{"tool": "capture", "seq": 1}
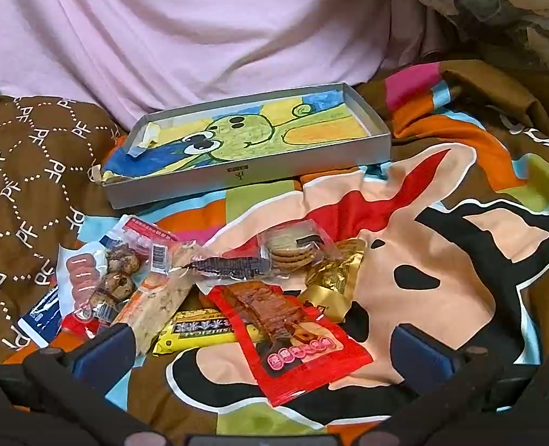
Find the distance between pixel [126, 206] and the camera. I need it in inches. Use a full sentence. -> The estimated depth of pixel [126, 206] from the camera is 18.8 inches.
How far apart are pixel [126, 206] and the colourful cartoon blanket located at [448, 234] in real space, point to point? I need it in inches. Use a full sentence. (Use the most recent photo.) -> The colourful cartoon blanket located at [448, 234] lies at a distance from pixel [126, 206] of about 14.6 inches.
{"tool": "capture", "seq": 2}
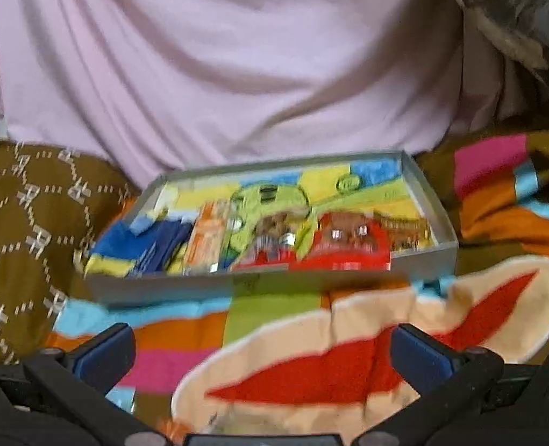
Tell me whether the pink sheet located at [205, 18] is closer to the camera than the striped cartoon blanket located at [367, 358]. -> no
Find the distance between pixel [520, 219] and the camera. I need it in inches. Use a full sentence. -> The camera sees pixel [520, 219] at a depth of 12.5 inches.
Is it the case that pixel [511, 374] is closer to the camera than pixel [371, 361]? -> yes
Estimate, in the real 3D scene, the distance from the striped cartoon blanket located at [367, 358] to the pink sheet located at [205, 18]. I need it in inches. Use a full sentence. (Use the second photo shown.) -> The distance of the striped cartoon blanket located at [367, 358] from the pink sheet located at [205, 18] is about 20.2 inches.
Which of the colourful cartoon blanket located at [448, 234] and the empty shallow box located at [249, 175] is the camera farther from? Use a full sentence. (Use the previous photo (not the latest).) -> Of the two, the colourful cartoon blanket located at [448, 234] and the empty shallow box located at [249, 175], the farther is the empty shallow box.
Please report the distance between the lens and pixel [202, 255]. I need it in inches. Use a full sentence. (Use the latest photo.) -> Pixel [202, 255] is at a depth of 14.8 inches.
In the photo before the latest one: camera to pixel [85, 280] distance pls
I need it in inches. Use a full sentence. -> The picture puts pixel [85, 280] at a depth of 14.4 inches.
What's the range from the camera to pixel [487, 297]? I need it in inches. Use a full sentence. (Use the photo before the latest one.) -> In camera coordinates, pixel [487, 297] has a depth of 9.8 inches.
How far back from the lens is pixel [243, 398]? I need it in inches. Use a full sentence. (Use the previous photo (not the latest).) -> Seen from the camera, pixel [243, 398] lies at a depth of 9.6 inches.
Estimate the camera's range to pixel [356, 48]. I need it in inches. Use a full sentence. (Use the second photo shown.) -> Pixel [356, 48] lies at roughly 20.6 inches from the camera.
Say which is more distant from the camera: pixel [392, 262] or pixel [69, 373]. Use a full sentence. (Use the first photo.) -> Seen from the camera, of pixel [392, 262] and pixel [69, 373] the further one is pixel [392, 262].
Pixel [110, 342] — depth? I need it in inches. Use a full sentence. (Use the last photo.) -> Along the camera's viewing axis, pixel [110, 342] is 4.1 inches out.
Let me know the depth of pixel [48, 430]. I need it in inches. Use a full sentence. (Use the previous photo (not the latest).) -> The camera's distance to pixel [48, 430] comes out to 2.0 inches.
